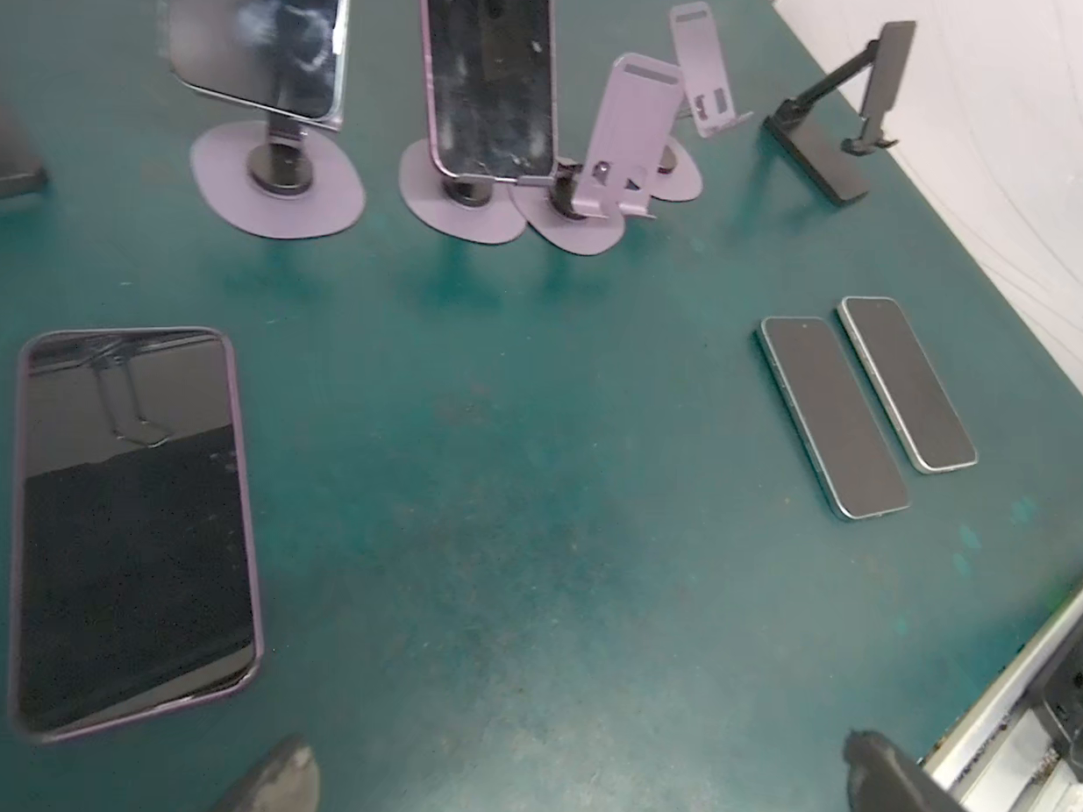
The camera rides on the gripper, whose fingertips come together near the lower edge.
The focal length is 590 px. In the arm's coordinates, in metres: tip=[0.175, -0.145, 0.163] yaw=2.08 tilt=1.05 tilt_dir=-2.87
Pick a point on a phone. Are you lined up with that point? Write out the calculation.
Phone: at (136, 616)
Where the gripper would land if lowered straight down: (405, 804)
Gap right in the image ≈ -0.104 m
Gap up in the image ≈ 0.055 m
Image right, in the arm's axes = (cos(yaw), sin(yaw)) = (cos(2.08), sin(2.08)) = (-0.487, 0.873)
Image up, in the arm's axes = (-sin(yaw), cos(yaw)) = (-0.873, -0.487)
Move = gap right × image right + gap up × image up = -0.104 × (-0.487, 0.873) + 0.055 × (-0.873, -0.487) = (0.003, -0.118) m
Goal = tip + move = (0.175, -0.145) + (0.003, -0.118) = (0.178, -0.263) m
Length of the move = √(0.003² + (-0.118)²) = 0.118 m
Lined up (within 0.02 m)? 0.118 ≥ 0.02, so no
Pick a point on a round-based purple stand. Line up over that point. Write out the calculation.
Round-based purple stand: at (487, 224)
Where the gripper would land if lowered straight down: (405, 804)
Gap right in the image ≈ 0.009 m
Gap up in the image ≈ 0.297 m
Image right, in the arm's axes = (cos(yaw), sin(yaw)) = (cos(2.08), sin(2.08)) = (-0.487, 0.873)
Image up, in the arm's axes = (-sin(yaw), cos(yaw)) = (-0.873, -0.487)
Move = gap right × image right + gap up × image up = 0.009 × (-0.487, 0.873) + 0.297 × (-0.873, -0.487) = (-0.264, -0.137) m
Goal = tip + move = (0.175, -0.145) + (-0.264, -0.137) = (-0.089, -0.282) m
Length of the move = √((-0.264)² + (-0.137)²) = 0.297 m
Lined up already (within 0.02 m)? 0.297 ≥ 0.02, so no
